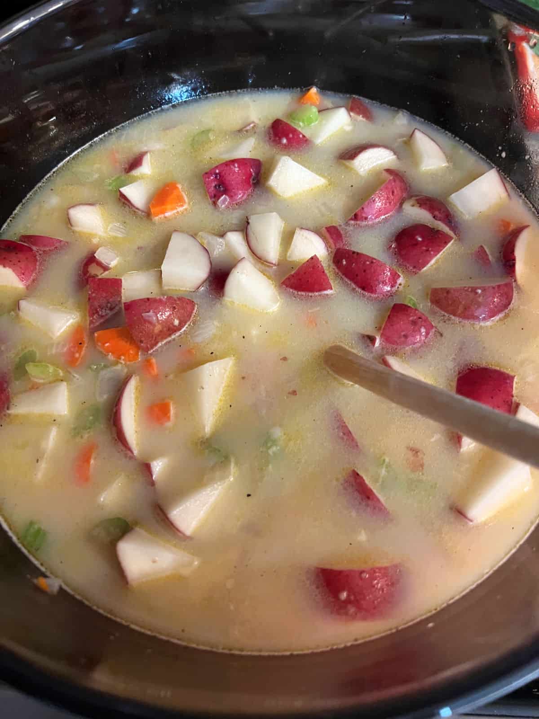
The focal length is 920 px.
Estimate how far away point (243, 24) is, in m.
0.510
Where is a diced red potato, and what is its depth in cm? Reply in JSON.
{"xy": [362, 591], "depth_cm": 35.9}
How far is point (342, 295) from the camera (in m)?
0.436
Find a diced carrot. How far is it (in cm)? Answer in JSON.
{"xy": [118, 344], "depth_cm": 41.6}
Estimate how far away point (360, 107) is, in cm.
51.9
